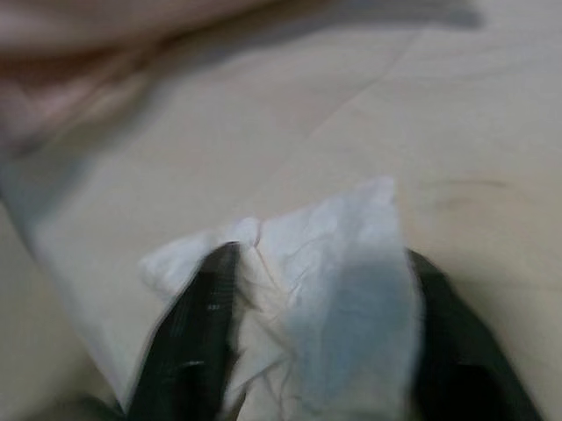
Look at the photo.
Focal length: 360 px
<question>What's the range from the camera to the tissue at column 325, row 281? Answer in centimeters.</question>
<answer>Seen from the camera, the tissue at column 325, row 281 lies at a depth of 9.0 cm.</answer>
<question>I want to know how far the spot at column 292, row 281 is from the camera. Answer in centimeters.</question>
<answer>The distance from the camera to the spot at column 292, row 281 is 9.8 cm.</answer>
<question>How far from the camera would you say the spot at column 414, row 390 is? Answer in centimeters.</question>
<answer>The spot at column 414, row 390 lies at roughly 6.7 cm from the camera.</answer>
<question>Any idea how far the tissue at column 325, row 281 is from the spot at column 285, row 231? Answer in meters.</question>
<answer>As the crow flies, the tissue at column 325, row 281 to the spot at column 285, row 231 is 0.027 m.</answer>
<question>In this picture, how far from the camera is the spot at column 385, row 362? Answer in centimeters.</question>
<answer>The spot at column 385, row 362 lies at roughly 7.0 cm from the camera.</answer>
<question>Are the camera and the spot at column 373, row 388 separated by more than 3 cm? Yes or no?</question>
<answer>Yes</answer>
